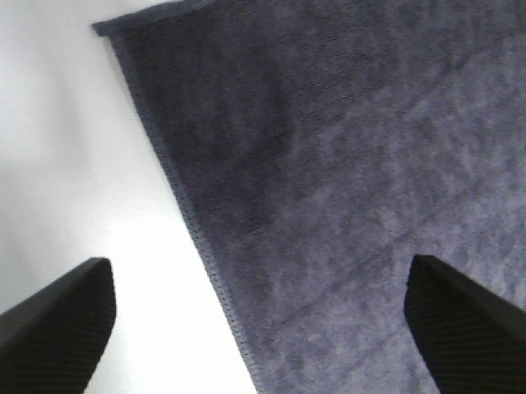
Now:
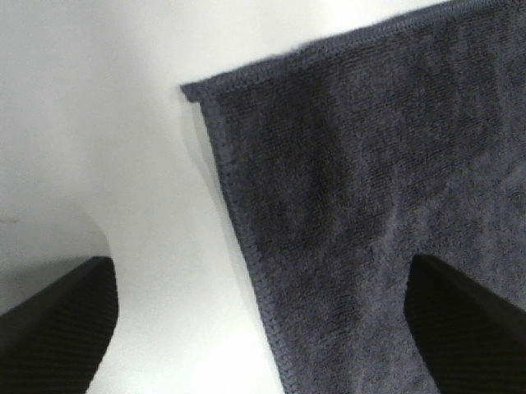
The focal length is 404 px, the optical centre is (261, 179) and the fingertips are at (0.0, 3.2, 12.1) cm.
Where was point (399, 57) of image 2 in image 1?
[285, 2]
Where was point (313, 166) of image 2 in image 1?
[216, 92]
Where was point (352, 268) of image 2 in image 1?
[261, 179]
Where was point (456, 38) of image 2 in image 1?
out of view
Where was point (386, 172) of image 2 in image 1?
[285, 100]
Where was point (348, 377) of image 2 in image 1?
[266, 271]
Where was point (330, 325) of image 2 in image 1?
[246, 227]
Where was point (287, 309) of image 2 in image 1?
[204, 211]
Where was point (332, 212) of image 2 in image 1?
[237, 132]
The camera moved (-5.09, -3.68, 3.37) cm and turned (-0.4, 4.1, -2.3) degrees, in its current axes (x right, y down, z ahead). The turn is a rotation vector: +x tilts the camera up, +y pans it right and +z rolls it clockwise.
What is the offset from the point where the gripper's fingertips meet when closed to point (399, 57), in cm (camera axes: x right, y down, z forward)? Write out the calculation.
In image 1: (285, 2)
Lens distortion: small
Corrected for the turn = (285, 2) rotated by (0.4, -4.1, 2.3) degrees = (263, 0)
Disparity in x = 263 - 399 = -136 px
Pixels from centre = 263 - 261 = 2 px
Depth = (focal length * move right - pixels from centre * move ahead) / disparity = (404 * (-5.09) - 2 * 3.37) / (-136) = (-2056.36 - 6.74) / (-136) = -2063.1 / (-136) = 15.2 cm
Right of the camera = (x - centre x) * depth / focal length = (399 - 261) * 15.2 / 404 = 5.2 cm
Down from the camera = (y - centre y) * depth / focal length = (57 - 179) * 15.2 / 404 = -4.6 cm
Offset = (right, down, depth) - fingertips = (5.2, -4.6, 15.2) - (0.0, 3.2, 12.1) = (5.2, -7.8, 3.1) cm
Is that point where the fingertips would close? no
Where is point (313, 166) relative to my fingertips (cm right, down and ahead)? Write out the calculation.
In image 1: (216, 92)
Lens distortion: small
Corrected for the turn = (216, 92) rotated by (0.4, -4.1, 2.3) degrees = (190, 86)
Disparity in x = 190 - 313 = -123 px
Pixels from centre = 190 - 261 = -71 px
Depth = (focal length * move right - pixels from centre * move ahead) / disparity = (404 * (-5.09) - (-71) * 3.37) / (-123) = (-2056.36 - (-239.27)) / (-123) = -1817.09 / (-123) = 14.8 cm
Right of the camera = (x - centre x) * depth / focal length = (313 - 261) * 14.8 / 404 = 1.9 cm
Down from the camera = (y - centre y) * depth / focal length = (166 - 179) * 14.8 / 404 = -0.5 cm
Offset = (right, down, depth) - fingertips = (1.9, -0.5, 14.8) - (0.0, 3.2, 12.1) = (1.9, -3.7, 2.7) cm
Is that point where the fingertips would close? no
